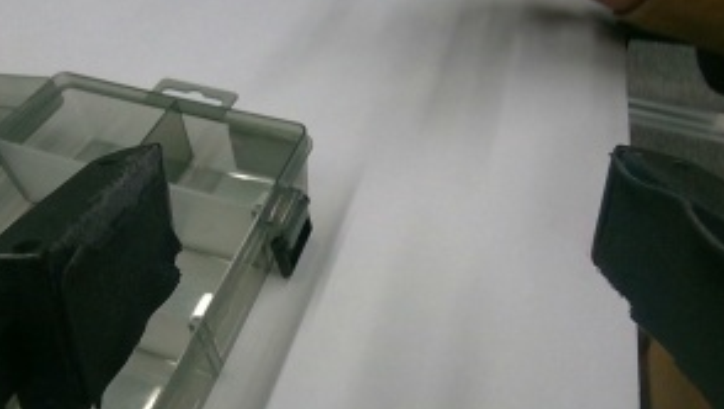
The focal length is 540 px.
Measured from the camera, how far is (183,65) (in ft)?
1.07

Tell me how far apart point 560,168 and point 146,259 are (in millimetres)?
231

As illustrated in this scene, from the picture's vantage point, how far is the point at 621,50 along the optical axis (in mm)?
339

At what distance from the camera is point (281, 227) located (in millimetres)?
208

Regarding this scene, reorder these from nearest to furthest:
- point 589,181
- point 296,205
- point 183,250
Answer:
point 296,205 → point 183,250 → point 589,181

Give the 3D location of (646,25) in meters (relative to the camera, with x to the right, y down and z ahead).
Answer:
(0.179, -0.113, 0.338)

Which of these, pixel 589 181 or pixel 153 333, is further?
pixel 589 181

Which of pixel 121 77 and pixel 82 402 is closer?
pixel 82 402

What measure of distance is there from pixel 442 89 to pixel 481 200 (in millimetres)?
86

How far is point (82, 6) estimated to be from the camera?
1.217 ft

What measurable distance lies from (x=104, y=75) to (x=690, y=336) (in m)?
0.33

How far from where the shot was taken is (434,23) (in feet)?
1.17

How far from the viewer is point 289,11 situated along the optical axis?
0.37m

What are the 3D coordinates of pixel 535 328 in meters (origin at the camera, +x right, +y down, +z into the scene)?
(0.069, 0.049, 0.215)

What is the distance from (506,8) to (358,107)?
14.8cm

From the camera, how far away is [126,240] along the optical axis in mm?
80

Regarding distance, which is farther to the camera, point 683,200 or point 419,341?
point 419,341

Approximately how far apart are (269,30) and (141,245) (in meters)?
0.29

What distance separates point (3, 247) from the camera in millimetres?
64

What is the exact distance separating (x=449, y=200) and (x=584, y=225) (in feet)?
0.20

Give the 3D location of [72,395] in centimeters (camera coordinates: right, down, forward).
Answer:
(-3.8, 2.5, 6.9)

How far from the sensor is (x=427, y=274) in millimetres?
230

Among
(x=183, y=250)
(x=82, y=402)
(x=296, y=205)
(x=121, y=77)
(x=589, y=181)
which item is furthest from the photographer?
(x=121, y=77)
